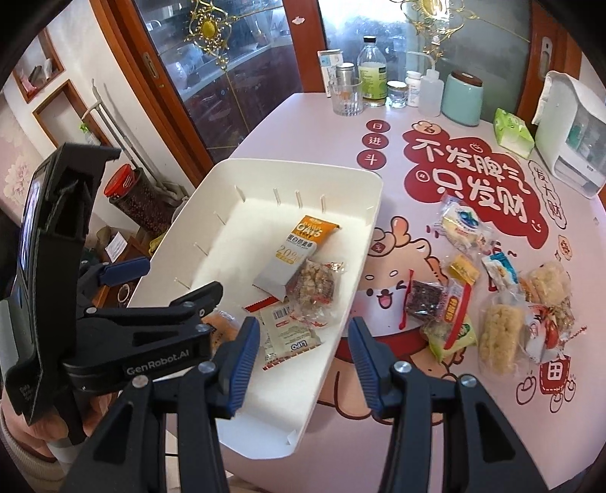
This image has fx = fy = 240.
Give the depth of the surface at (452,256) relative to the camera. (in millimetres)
269mm
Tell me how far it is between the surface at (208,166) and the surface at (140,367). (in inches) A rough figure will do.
49in
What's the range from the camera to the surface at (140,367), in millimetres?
75mm
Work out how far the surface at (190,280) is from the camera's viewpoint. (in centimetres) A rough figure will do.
31cm
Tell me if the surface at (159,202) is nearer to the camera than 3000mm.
yes
